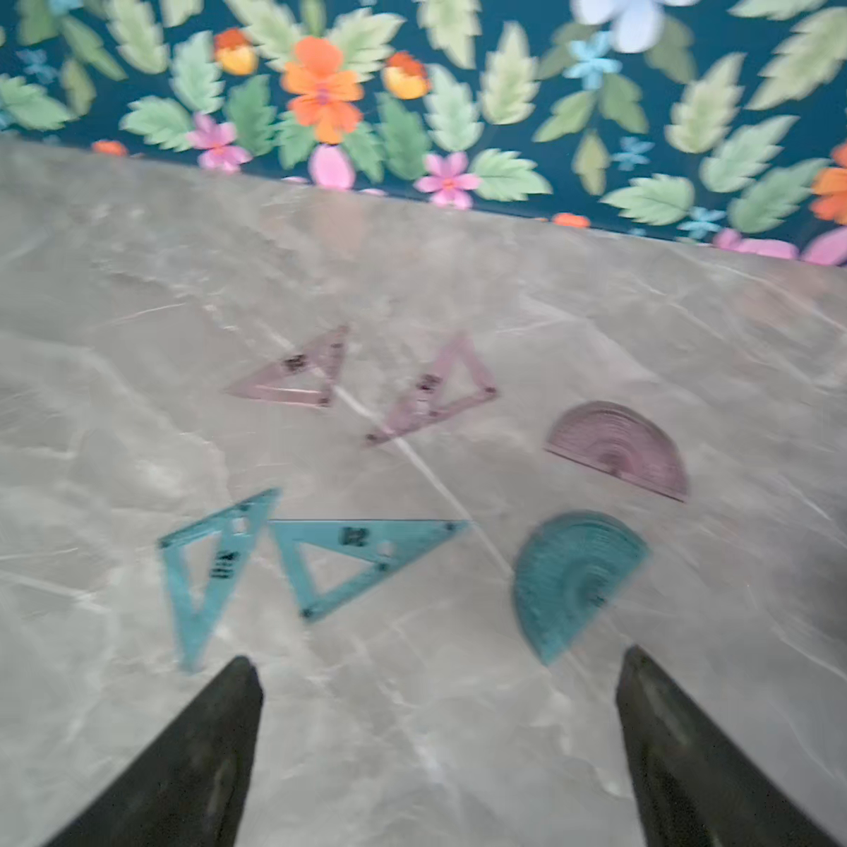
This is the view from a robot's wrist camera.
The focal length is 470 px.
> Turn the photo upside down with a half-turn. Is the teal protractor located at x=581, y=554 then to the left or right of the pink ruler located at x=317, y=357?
left
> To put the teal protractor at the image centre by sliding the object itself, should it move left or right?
left
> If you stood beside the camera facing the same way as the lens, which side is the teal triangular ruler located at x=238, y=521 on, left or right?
left
